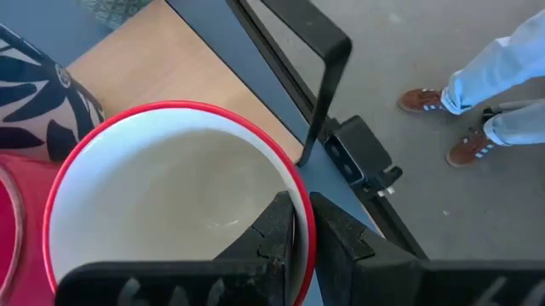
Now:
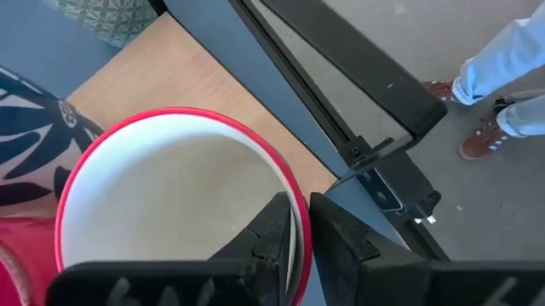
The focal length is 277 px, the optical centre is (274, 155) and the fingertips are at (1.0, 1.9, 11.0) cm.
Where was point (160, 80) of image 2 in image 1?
[152, 58]
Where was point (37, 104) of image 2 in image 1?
[35, 60]
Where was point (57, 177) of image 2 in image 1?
[50, 129]
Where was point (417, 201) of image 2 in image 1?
[377, 171]
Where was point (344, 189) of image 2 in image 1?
[317, 164]
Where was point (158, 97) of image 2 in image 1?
[153, 74]
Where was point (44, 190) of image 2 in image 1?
[38, 140]
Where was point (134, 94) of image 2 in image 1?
[126, 68]
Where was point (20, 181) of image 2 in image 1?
[17, 126]
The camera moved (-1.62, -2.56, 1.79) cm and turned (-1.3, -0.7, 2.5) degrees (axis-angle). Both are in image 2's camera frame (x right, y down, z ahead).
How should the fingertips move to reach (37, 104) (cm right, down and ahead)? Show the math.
Same point in image 1: (35, 60)
Lens distortion: small
Without the rotation = (35, 60) rotated by (1.3, 0.7, -2.5) degrees = (35, 64)
Parallax in y = 64 − 104 = -40 px
Pixels from centre = 64 − 155 = -91 px
Depth = (focal length × move down − pixels from centre × move ahead) / parallax = (277 × (-2.56) − (-91) × 1.79) / (-40) = (-709.12 − (-162.89)) / (-40) = -546.23 / (-40) = 13.7 cm
Right of the camera ≈ -12.0 cm
Down from the camera ≈ -2.6 cm
Offset = (right, down, depth) − fingertips = (-12.0, -2.6, 13.7) − (1.0, 1.9, 11.0) = (-13.0, -4.5, 2.7) cm
Is that point where the fingertips would close? no
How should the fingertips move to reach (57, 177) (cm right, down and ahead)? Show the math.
Same point in image 1: (50, 129)
Lens distortion: small
Without the rotation = (50, 129) rotated by (1.3, 0.7, -2.5) degrees = (54, 133)
Parallax in y = 133 − 177 = -44 px
Pixels from centre = 133 − 155 = -22 px
Depth = (focal length × move down − pixels from centre × move ahead) / parallax = (277 × (-2.56) − (-22) × 1.79) / (-44) = (-709.12 − (-39.38)) / (-44) = -669.74 / (-44) = 15.2 cm
Right of the camera ≈ -12.1 cm
Down from the camera ≈ 1.2 cm
Offset = (right, down, depth) − fingertips = (-12.1, 1.2, 15.2) − (1.0, 1.9, 11.0) = (-13.1, -0.7, 4.2) cm
Is that point where the fingertips would close? no
